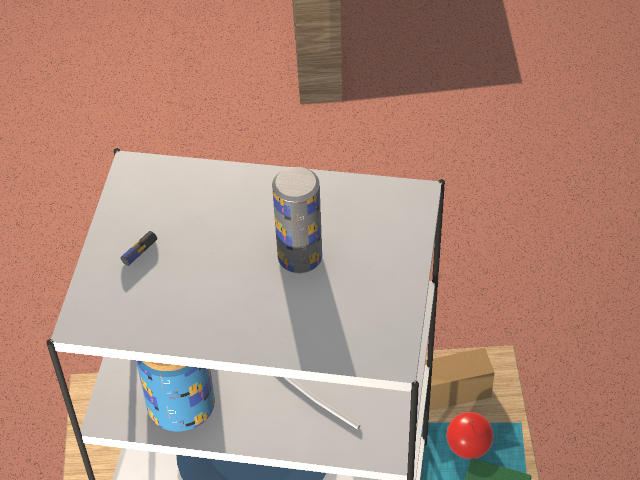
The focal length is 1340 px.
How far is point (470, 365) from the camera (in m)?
2.140
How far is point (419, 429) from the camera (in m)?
1.897
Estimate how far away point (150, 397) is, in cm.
162.5
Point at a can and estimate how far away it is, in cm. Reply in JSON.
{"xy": [297, 219], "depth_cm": 149.5}
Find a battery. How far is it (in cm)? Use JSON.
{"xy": [138, 248], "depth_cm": 158.8}
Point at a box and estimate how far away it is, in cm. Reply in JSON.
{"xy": [461, 378], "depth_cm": 212.5}
